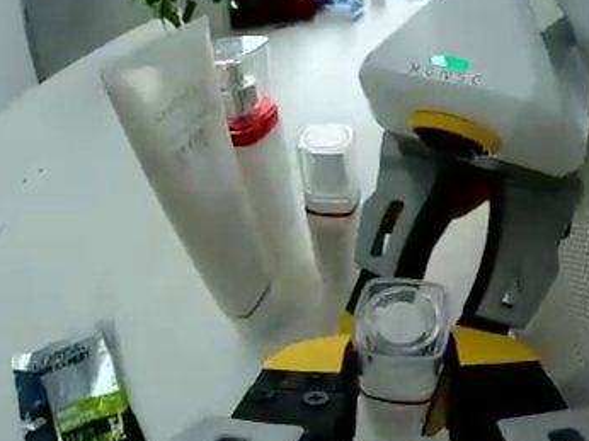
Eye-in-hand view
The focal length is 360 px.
1. Looking from the camera, how much further away is the spot at pixel [266, 116] than the spot at pixel [305, 397]?
About 4.4 in.
2. depth of the spot at pixel [446, 135]
Close to 3.5 in.
3. How far does the spot at pixel [520, 142] sit from the spot at pixel [358, 208]?
roughly 4.9 in
4. Which sits further from the lens, the spot at pixel [358, 208] or the spot at pixel [520, 142]?
I'd go with the spot at pixel [358, 208].
5. Would the spot at pixel [206, 337] be more than 22 in from the camera in this shot?
no
6. Tell me the distance from the camera to the spot at pixel [336, 57].
24.3 in from the camera.
